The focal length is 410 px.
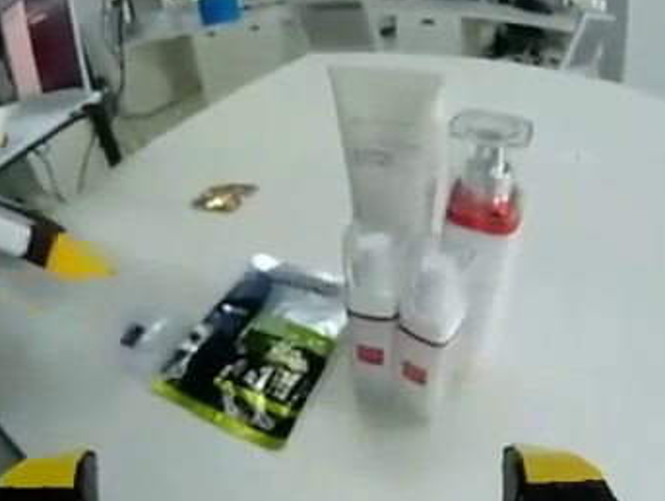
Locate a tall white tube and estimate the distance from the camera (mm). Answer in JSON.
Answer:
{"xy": [384, 152], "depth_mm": 204}

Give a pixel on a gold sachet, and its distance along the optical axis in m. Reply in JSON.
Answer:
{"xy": [225, 197], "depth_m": 0.488}

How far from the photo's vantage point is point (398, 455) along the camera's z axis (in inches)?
8.68

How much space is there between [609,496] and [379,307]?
0.139 metres

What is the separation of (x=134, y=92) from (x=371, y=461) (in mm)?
3741

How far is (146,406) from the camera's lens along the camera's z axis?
26.1 centimetres

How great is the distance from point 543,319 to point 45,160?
200.2cm

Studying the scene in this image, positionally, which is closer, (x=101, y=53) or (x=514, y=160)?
(x=514, y=160)

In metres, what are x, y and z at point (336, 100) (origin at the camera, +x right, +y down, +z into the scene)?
(0.003, -0.078, 0.203)

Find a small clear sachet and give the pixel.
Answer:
(144,333)

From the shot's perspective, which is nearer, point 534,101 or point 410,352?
point 410,352

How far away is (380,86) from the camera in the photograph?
0.615ft

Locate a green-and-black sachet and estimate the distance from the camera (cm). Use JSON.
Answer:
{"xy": [258, 369], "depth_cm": 27.8}

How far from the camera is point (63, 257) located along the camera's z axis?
0.253 meters

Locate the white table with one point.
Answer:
(656,389)

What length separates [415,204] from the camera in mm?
211

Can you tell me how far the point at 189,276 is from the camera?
37.4 cm

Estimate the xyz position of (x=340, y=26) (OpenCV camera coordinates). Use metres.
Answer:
(0.057, -1.121, 1.841)

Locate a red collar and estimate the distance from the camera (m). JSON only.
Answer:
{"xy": [483, 210], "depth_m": 0.185}

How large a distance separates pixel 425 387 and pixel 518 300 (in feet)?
0.481

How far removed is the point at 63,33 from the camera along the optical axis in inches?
19.34

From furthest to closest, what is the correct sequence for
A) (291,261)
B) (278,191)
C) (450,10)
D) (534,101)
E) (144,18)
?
(144,18) > (450,10) > (534,101) > (278,191) > (291,261)

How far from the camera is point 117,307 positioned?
1.146ft
